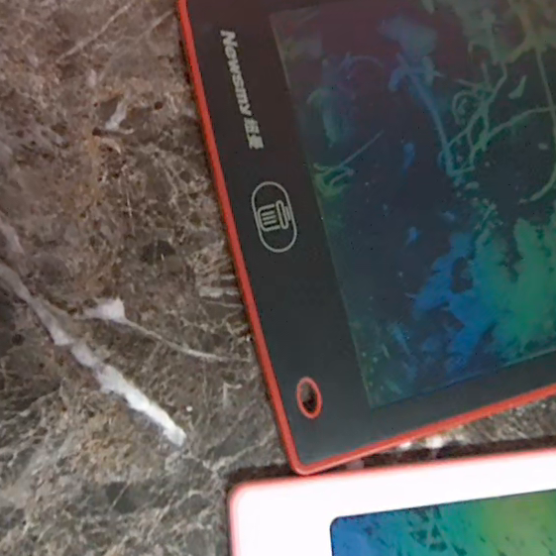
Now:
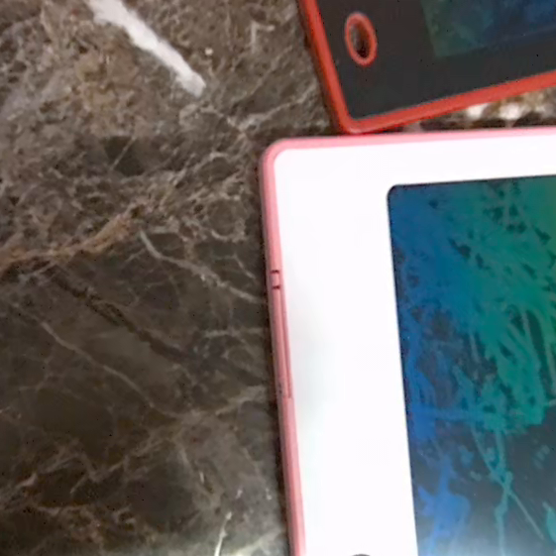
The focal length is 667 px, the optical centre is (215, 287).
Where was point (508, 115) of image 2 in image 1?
[433, 444]
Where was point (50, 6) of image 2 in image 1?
[67, 381]
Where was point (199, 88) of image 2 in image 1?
[181, 439]
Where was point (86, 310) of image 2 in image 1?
out of view
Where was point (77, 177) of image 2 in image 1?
[84, 517]
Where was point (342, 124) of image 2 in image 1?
[294, 467]
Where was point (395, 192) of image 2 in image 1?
[337, 523]
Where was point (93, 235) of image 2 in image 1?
out of view
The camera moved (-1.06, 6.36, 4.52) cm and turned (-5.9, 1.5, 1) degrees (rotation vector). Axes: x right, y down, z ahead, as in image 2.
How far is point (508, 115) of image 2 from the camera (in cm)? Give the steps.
Same point in image 1: (433, 444)
Lens distortion: small, but non-square pixels can throw off triangulation
Depth ≈ 16.7 cm
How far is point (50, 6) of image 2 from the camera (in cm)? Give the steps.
Same point in image 1: (67, 381)
Lens distortion: small, but non-square pixels can throw off triangulation
Depth ≈ 14.5 cm
